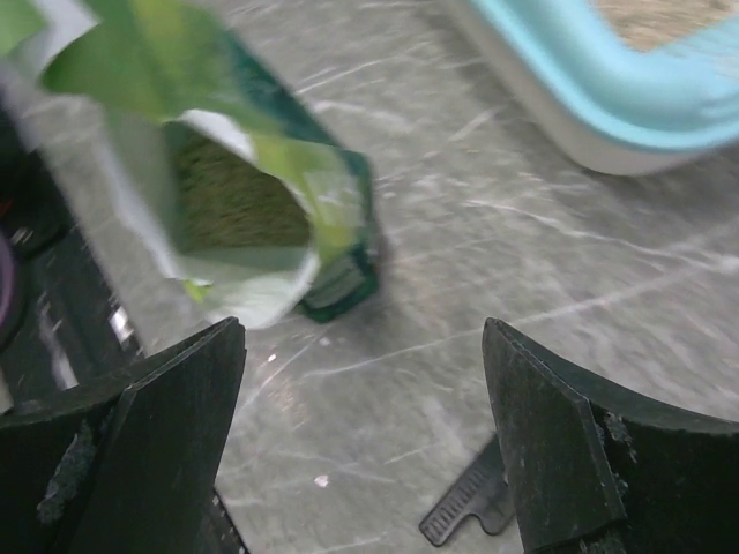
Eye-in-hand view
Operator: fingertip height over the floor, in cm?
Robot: 22.1 cm
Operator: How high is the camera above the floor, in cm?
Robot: 36.7 cm
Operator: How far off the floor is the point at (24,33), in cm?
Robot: 27.6 cm
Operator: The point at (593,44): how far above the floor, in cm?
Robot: 11.5 cm
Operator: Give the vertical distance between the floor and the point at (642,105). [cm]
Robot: 10.6 cm
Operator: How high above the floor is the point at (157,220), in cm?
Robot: 20.4 cm
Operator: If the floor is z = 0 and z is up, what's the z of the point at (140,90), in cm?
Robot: 24.0 cm
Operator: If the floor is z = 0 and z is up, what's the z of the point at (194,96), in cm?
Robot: 22.3 cm
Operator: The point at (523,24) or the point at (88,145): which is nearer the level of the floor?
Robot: the point at (88,145)
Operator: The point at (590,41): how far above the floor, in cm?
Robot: 11.6 cm
